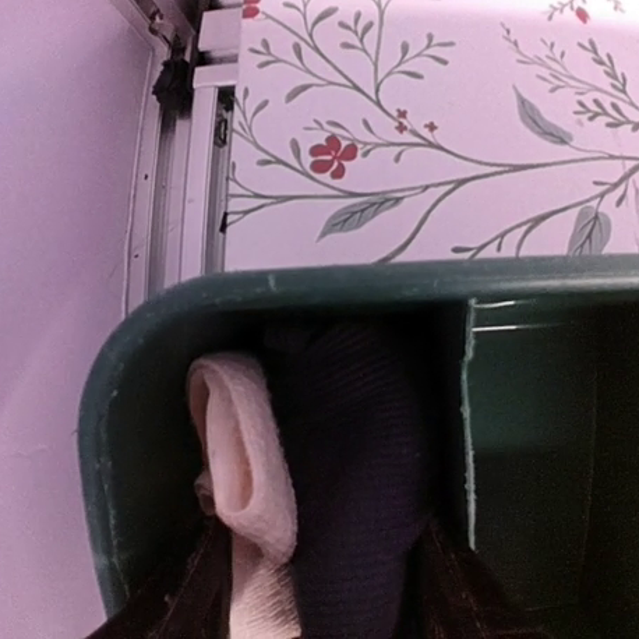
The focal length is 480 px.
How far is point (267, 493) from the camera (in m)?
0.081
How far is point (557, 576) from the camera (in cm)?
13.6
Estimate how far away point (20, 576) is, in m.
0.121
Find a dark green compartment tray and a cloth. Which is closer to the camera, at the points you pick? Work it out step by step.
Dark green compartment tray: pixel (550, 423), depth ~ 13.9 cm
Cloth: pixel (348, 398), depth ~ 8.9 cm
Depths: 8.9 < 13.9
Answer: cloth
